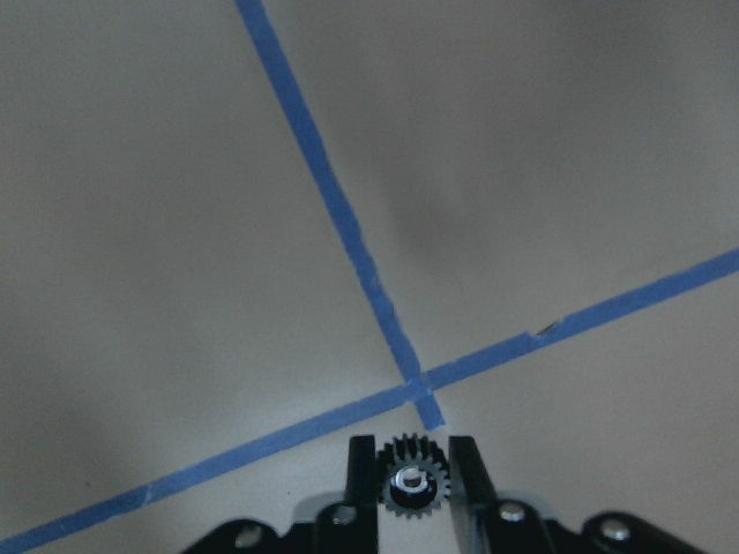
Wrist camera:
**Camera distance of the surface at <8, 17> in centimetres?**
21.7 centimetres

**Checking: how far is the surface at <307, 246> from my camera right now in centimetres?**
23.2 centimetres

**How far away does the surface at <582, 158> sit from the point where this was shot in centimetres?**
22.3 centimetres

